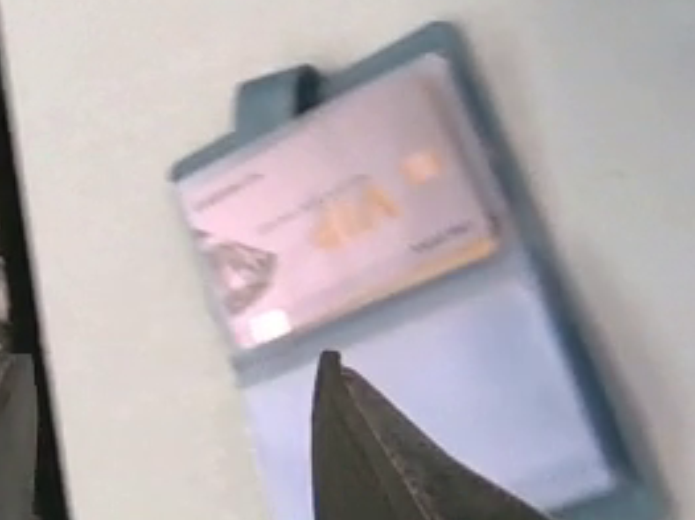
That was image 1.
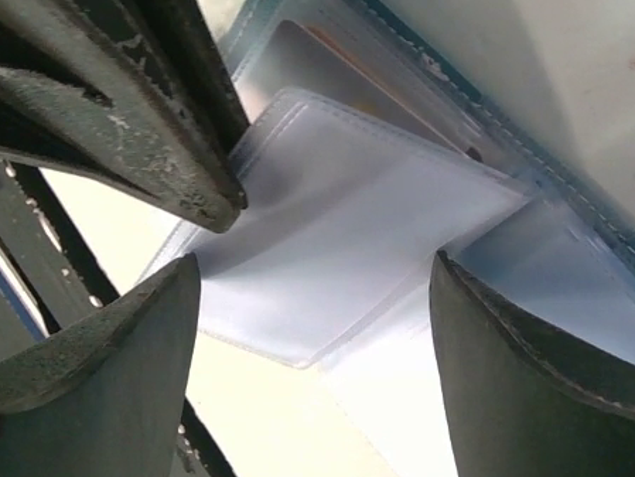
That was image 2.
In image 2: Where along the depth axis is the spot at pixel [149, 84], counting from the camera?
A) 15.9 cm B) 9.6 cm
B
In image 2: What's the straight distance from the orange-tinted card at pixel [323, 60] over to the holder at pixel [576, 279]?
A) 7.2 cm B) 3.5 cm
A
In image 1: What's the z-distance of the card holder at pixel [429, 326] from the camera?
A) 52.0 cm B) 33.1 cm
B
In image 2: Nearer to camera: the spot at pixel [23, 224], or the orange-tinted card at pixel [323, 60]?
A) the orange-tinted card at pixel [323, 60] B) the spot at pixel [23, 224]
A
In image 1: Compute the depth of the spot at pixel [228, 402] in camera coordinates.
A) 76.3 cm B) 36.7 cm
B
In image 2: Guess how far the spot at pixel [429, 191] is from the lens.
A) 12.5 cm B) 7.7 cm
A
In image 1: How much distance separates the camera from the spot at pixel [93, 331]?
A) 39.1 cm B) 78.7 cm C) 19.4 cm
A
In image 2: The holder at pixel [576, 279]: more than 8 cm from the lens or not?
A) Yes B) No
A
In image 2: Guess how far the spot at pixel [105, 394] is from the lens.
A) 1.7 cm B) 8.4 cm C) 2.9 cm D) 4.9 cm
B
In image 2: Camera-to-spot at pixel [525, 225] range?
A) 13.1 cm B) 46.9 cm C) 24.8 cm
A
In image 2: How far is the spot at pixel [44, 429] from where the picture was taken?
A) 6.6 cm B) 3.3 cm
A
